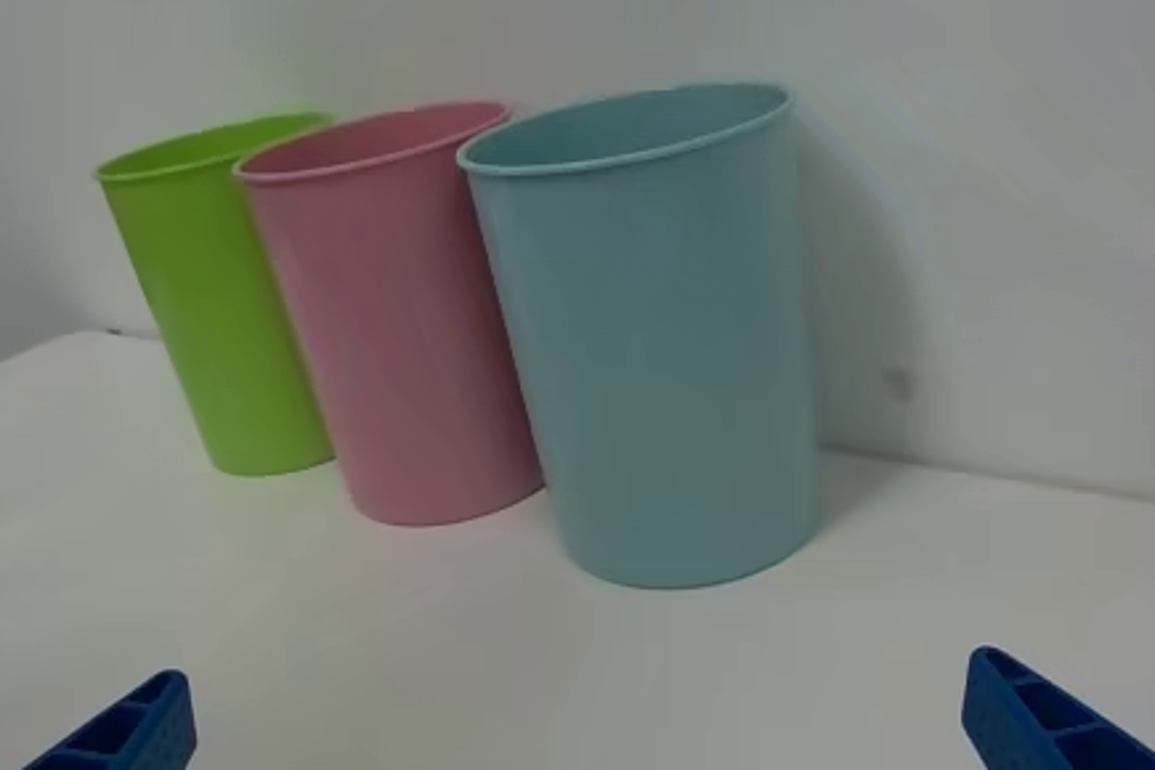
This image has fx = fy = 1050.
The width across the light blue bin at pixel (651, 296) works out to 141 millimetres.
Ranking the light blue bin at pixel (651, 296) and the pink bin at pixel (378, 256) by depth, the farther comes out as the pink bin.
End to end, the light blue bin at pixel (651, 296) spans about 265 millimetres.
